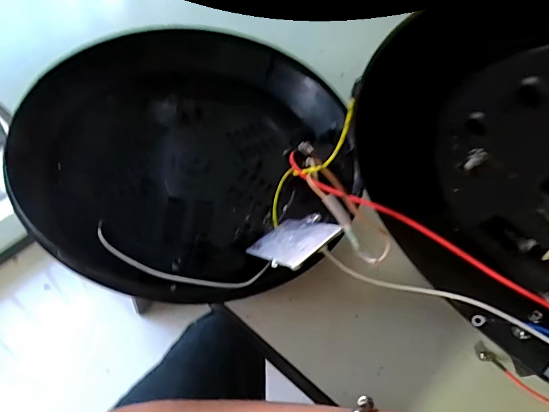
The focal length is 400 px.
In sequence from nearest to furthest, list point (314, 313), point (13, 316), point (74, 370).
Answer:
1. point (314, 313)
2. point (13, 316)
3. point (74, 370)

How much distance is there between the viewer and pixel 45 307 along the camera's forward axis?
1332mm

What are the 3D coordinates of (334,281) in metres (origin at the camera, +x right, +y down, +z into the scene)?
(0.042, 0.053, 0.291)

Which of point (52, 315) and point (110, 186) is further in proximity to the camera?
point (52, 315)

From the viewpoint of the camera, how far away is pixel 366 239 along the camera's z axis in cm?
30.9

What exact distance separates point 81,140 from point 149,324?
5.019 ft

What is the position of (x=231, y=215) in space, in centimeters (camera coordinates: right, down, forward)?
(-3.3, 0.7, 30.6)

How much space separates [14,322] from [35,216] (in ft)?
4.139

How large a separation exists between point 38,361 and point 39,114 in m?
1.432

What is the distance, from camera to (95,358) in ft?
5.189

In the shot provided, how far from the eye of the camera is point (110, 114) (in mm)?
335

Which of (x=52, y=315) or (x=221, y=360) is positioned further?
(x=52, y=315)

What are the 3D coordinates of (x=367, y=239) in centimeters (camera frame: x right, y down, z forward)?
(6.9, 2.5, 30.9)

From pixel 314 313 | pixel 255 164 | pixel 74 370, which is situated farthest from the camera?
pixel 74 370

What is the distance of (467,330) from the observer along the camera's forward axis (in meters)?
0.296

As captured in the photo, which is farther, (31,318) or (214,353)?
(31,318)

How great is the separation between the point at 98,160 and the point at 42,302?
124.1cm

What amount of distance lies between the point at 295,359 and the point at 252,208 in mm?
114

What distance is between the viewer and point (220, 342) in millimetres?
529

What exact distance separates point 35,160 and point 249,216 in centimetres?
15.6

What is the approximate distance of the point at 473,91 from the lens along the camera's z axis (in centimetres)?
20.2

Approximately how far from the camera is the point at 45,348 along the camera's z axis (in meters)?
1.393

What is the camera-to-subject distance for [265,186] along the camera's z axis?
32.7 cm
